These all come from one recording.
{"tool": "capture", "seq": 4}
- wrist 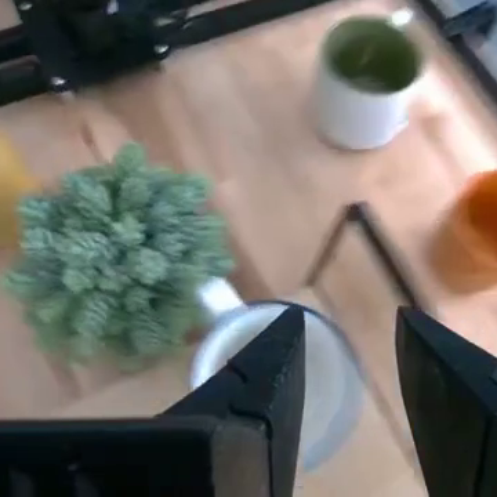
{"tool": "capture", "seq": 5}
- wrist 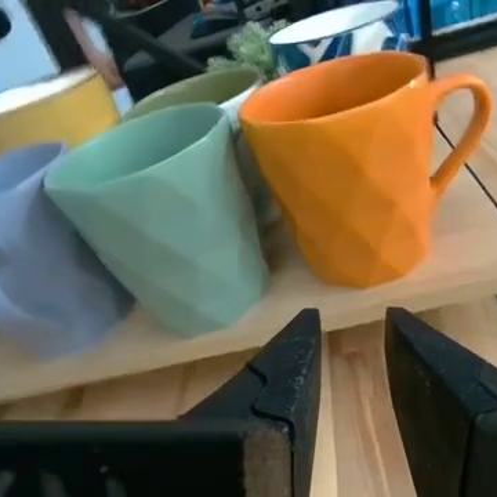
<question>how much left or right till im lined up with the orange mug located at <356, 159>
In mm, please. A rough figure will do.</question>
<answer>The lateral move that lines the hand up with the orange mug located at <356, 159> is 7 mm to the right.</answer>
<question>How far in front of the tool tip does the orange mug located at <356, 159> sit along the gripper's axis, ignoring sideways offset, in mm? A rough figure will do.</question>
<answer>The along-axis distance from the fingertips to the orange mug located at <356, 159> works out to 89 mm.</answer>
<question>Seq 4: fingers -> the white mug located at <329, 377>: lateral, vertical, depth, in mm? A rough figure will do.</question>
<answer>In gripper coordinates, the offset from the fingertips to the white mug located at <329, 377> is 2 mm to the left, 92 mm down and 102 mm forward.</answer>
